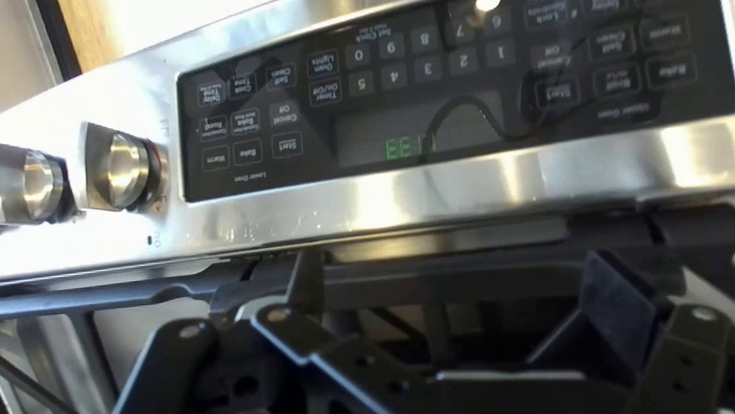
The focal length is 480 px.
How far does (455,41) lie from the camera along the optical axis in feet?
0.849

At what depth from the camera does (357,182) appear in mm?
263

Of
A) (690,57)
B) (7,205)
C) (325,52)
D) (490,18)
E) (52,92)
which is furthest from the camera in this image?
(52,92)

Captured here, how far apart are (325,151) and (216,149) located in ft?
0.239

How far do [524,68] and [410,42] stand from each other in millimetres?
62

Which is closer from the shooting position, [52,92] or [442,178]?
[442,178]

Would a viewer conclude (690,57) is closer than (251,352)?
No

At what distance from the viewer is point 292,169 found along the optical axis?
0.278 m

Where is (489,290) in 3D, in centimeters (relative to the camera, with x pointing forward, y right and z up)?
(21.7, 5.5, -3.8)

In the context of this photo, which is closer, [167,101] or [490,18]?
[490,18]

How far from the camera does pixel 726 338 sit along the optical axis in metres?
0.108

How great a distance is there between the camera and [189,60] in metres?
0.306

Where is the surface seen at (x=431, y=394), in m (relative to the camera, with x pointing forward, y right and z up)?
(0.082, 0.011, -0.032)

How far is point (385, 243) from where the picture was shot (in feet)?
0.861

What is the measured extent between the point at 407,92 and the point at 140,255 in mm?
195

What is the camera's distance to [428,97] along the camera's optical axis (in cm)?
26.0

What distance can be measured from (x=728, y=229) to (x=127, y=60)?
353mm

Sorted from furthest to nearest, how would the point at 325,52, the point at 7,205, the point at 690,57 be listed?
the point at 7,205 → the point at 325,52 → the point at 690,57

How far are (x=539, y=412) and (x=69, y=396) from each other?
0.388 m

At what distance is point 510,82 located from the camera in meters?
0.248

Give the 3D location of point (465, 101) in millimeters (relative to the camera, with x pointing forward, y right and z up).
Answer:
(254, 51, 55)

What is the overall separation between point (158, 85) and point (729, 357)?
31.8 cm

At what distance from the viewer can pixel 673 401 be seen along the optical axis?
8.0 cm
